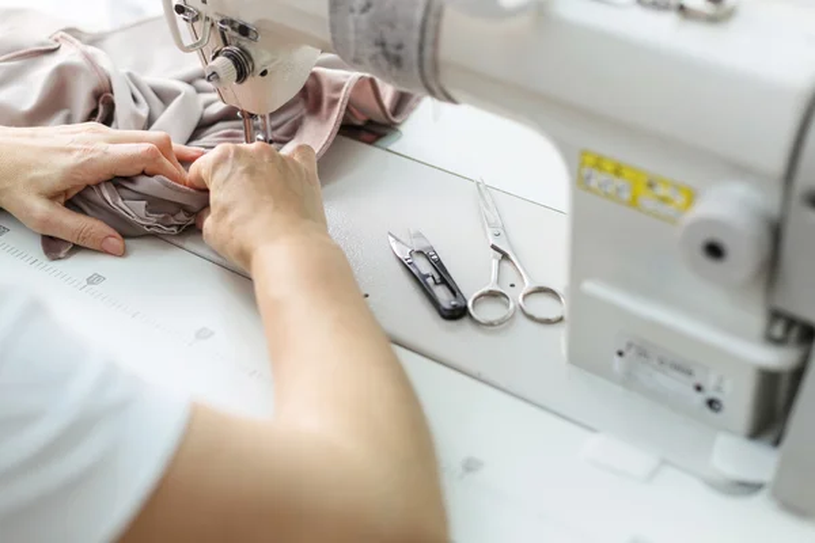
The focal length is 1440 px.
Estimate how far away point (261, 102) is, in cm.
102.4
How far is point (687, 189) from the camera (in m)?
0.801
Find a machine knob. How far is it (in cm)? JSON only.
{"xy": [728, 235], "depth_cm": 76.6}
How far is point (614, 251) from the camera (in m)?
0.863
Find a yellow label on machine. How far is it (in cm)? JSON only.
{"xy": [633, 188], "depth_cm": 82.4}
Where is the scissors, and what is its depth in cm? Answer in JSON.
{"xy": [496, 269], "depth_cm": 100.5}
